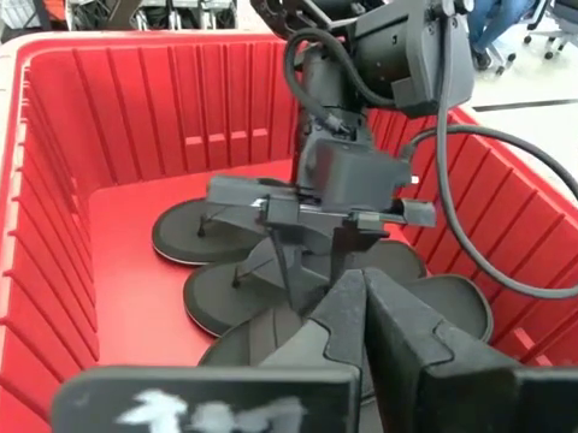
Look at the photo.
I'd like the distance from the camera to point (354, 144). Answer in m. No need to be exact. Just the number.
0.28
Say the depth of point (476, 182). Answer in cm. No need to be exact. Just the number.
40
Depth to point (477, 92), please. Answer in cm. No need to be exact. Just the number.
273
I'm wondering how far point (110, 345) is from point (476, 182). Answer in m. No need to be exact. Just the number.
0.41
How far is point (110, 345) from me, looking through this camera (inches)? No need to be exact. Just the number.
16
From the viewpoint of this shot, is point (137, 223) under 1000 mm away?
yep
